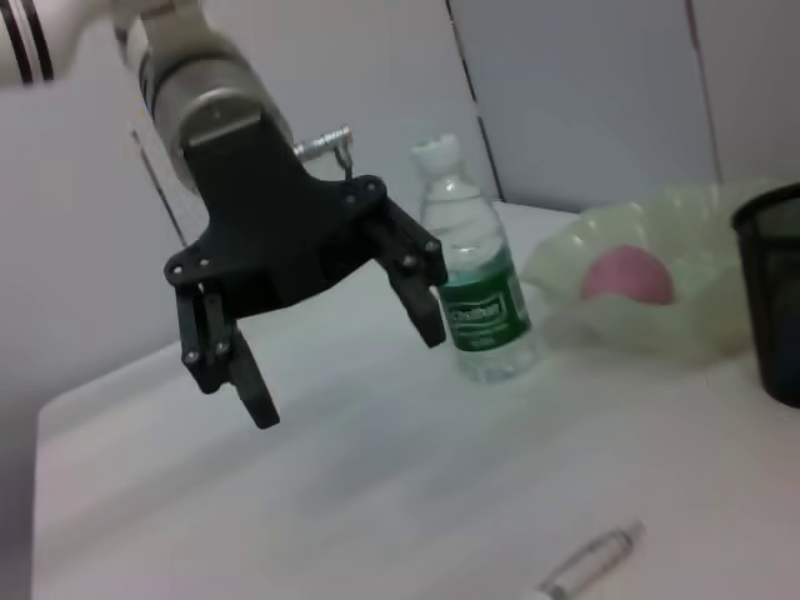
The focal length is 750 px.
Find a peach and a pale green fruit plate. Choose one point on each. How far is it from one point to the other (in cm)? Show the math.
Peach: pixel (624, 273), depth ≈ 55.0 cm
Pale green fruit plate: pixel (688, 231), depth ≈ 62.6 cm
Offset in the image plane ≈ 8.2 cm
Depth offset = 62.6 - 55.0 = 7.6 cm
Distance = √(offset in the image plane² + depth offset²) = √(8.2² + 7.6²) = 11.2 cm
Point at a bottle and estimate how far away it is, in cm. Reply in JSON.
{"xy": [474, 281], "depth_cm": 51.9}
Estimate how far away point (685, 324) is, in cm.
48.5
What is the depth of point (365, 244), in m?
0.347
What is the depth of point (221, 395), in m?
0.698
